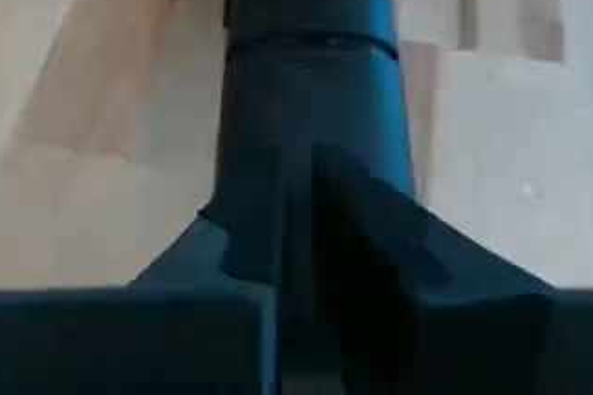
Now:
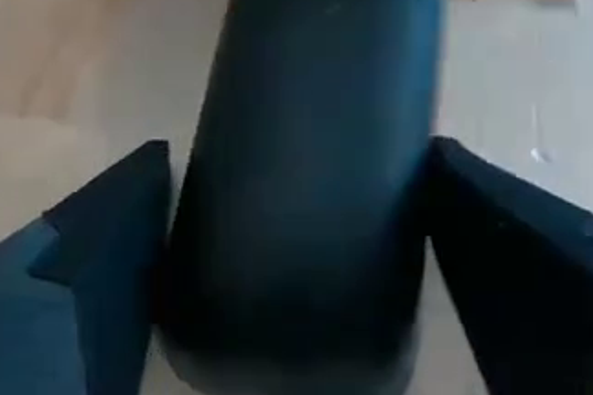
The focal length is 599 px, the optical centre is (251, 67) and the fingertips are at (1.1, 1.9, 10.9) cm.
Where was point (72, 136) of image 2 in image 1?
[122, 170]
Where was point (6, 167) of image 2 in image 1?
[65, 197]
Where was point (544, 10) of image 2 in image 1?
[537, 63]
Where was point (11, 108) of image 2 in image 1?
[68, 145]
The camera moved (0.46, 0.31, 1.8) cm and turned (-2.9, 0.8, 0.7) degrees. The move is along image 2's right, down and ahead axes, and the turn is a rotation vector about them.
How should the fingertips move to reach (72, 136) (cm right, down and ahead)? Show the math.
In image 1: (122, 170)
Lens distortion: small
Corrected for the turn = (122, 170) rotated by (2.9, -0.8, -0.7) degrees = (115, 141)
Disparity in x = 115 - 72 = 43 px
Pixels from centre = 115 - 251 = -136 px
Depth = (focal length * move right - pixels from centre * move ahead) / disparity = (599 * 0.46 - (-136) * 1.8) / 43 = (275.54 - (-244.8)) / 43 = 520.34 / 43 = 12.1 cm
Right of the camera = (x - centre x) * depth / focal length = (72 - 251) * 12.1 / 599 = -3.6 cm
Down from the camera = (y - centre y) * depth / focal length = (136 - 67) * 12.1 / 599 = 1.4 cm
From the fingertips = (right, down, depth) - fingertips = (-3.6, 1.4, 12.1) - (1.1, 1.9, 10.9) = (-4.7, -0.5, 1.2) cm
Is that point where the fingertips would close? maybe
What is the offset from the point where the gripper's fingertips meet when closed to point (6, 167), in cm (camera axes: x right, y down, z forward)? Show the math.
In image 1: (65, 197)
Lens distortion: small
Corrected for the turn = (65, 197) rotated by (2.9, -0.8, -0.7) degrees = (59, 168)
Disparity in x = 59 - 6 = 53 px
Pixels from centre = 59 - 251 = -192 px
Depth = (focal length * move right - pixels from centre * move ahead) / disparity = (599 * 0.46 - (-192) * 1.8) / 53 = (275.54 - (-345.6)) / 53 = 621.14 / 53 = 11.7 cm
Right of the camera = (x - centre x) * depth / focal length = (6 - 251) * 11.7 / 599 = -4.8 cm
Down from the camera = (y - centre y) * depth / focal length = (167 - 67) * 11.7 / 599 = 2.0 cm
From the fingertips = (right, down, depth) - fingertips = (-4.8, 2.0, 11.7) - (1.1, 1.9, 10.9) = (-5.9, 0.1, 0.8) cm
Is that point where the fingertips would close? no
